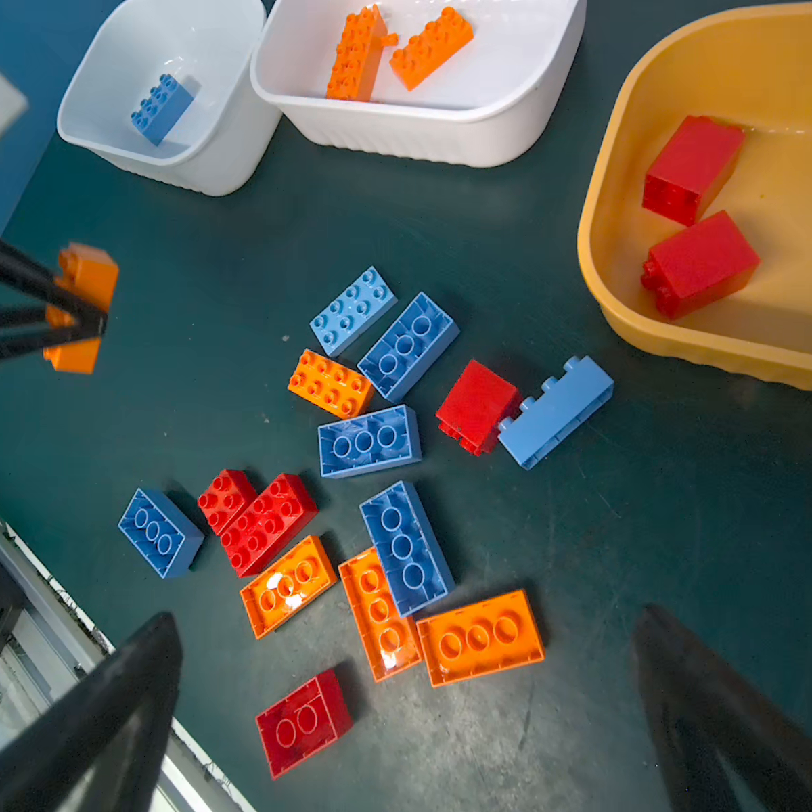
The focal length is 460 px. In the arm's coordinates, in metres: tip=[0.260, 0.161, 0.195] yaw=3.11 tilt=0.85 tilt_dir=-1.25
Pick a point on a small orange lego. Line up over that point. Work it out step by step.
Small orange lego: pixel (91, 274)
Where the gripper would land: (512, 587)
Offset right in the picture ≈ -0.200 m
Offset up in the picture ≈ 0.155 m
Picture right, in the arm's axes = (cos(yaw), sin(yaw)) = (cos(3.11), sin(3.11)) = (-1.000, 0.032)
Picture up, in the arm's axes = (-sin(yaw), cos(yaw)) = (-0.032, -1.000)
Move = offset right × picture right + offset up × picture up = -0.200 × (-1.000, 0.032) + 0.155 × (-0.032, -1.000) = (0.195, -0.161) m
Target = tip + move = (0.260, 0.161) + (0.195, -0.161) = (0.455, 0.000) m
Length of the move = √(0.195² + (-0.161)²) = 0.253 m
Lined up to begin with (within 0.02 m)? 0.253 ≥ 0.02, so no
